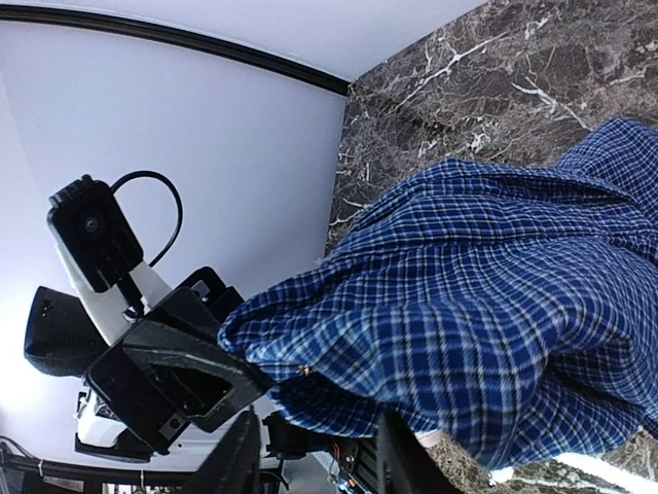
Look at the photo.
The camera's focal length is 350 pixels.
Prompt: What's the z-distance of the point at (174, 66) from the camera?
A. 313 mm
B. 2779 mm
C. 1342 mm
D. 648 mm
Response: D

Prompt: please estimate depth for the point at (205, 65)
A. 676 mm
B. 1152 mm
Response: A

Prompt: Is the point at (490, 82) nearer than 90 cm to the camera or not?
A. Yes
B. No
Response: A

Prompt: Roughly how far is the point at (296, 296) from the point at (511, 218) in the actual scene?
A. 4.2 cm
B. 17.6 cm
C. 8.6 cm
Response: C

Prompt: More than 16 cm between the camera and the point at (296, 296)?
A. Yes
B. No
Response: B

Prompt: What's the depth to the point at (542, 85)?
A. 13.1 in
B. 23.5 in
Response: A

